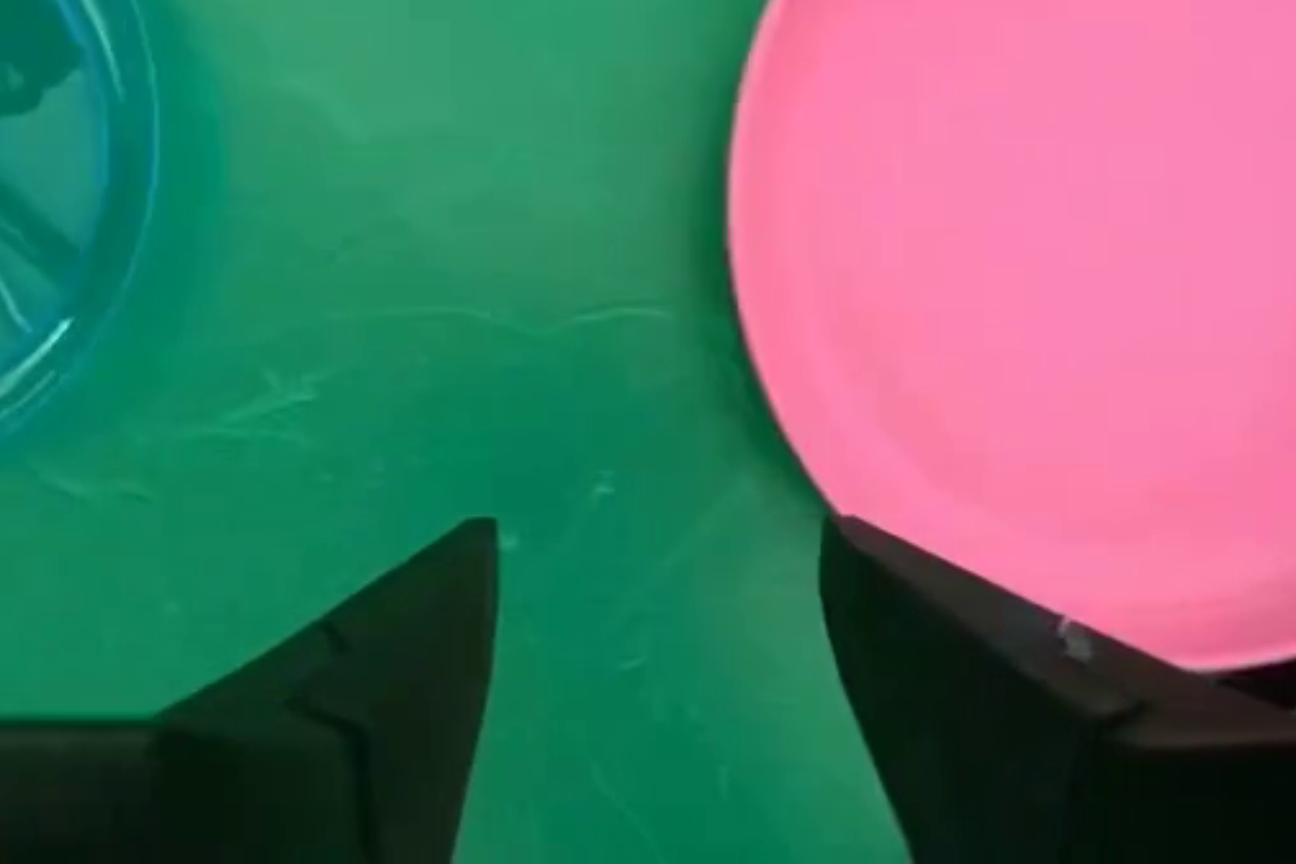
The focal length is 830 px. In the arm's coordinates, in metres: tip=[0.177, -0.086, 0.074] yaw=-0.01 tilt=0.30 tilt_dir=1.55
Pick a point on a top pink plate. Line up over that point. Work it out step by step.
Top pink plate: at (1063, 196)
Where the gripper would land: (622, 467)
Gap right in the picture ~ 0.098 m
Gap up in the picture ~ 0.062 m
Picture right, in the arm's axes = (cos(yaw), sin(yaw)) = (cos(-0.01), sin(-0.01)) = (1.000, -0.010)
Picture up, in the arm's axes = (-sin(yaw), cos(yaw)) = (0.010, 1.000)
Move = gap right * picture right + gap up * picture up = 0.098 * (1.000, -0.010) + 0.062 * (0.010, 1.000) = (0.099, 0.061) m
Target = tip + move = (0.177, -0.086) + (0.099, 0.061) = (0.276, -0.025) m
Distance to move = sqrt(0.099**2 + 0.061**2) = 0.116 m
Lined up before the move (within 0.02 m)? 0.116 >= 0.02, so no
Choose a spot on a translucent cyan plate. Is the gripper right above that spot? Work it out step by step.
Translucent cyan plate: at (11, 119)
Where the gripper would land: (622, 467)
Gap right in the picture ~ -0.139 m
Gap up in the picture ~ 0.078 m
Picture right, in the arm's axes = (cos(yaw), sin(yaw)) = (cos(-0.01), sin(-0.01)) = (1.000, -0.010)
Picture up, in the arm's axes = (-sin(yaw), cos(yaw)) = (0.010, 1.000)
Move = gap right * picture right + gap up * picture up = -0.139 * (1.000, -0.010) + 0.078 * (0.010, 1.000) = (-0.138, 0.079) m
Target = tip + move = (0.177, -0.086) + (-0.138, 0.079) = (0.039, -0.007) m
Distance to move = sqrt((-0.138)**2 + 0.079**2) = 0.159 m
Lined up (within 0.02 m)? 0.159 >= 0.02, so no
